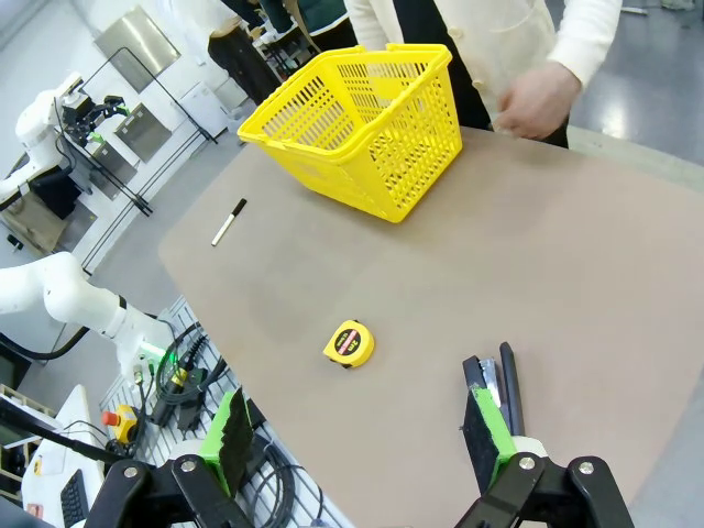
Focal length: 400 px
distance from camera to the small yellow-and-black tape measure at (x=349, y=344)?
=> approx. 518 millimetres
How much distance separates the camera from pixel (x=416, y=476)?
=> approx. 398 millimetres
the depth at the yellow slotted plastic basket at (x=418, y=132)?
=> approx. 541 millimetres
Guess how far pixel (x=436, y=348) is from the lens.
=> approx. 477 millimetres
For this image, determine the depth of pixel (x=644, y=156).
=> approx. 1390 millimetres
